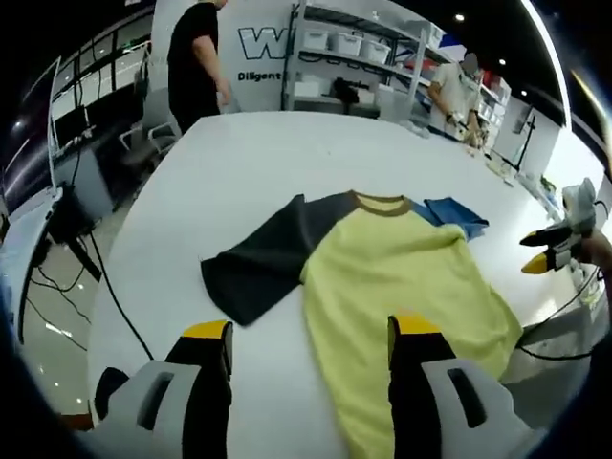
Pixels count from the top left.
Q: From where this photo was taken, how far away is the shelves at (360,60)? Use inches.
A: Its depth is about 60.9 inches.
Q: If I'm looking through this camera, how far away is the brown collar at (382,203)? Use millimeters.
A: The brown collar at (382,203) sits about 385 millimeters away.
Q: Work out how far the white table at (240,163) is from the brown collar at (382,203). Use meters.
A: Around 0.339 meters, point to point.
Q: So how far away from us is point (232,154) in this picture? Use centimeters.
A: It's about 48.8 centimeters away.
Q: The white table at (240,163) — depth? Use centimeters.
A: Around 45.3 centimeters.
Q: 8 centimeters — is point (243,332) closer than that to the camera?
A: No.
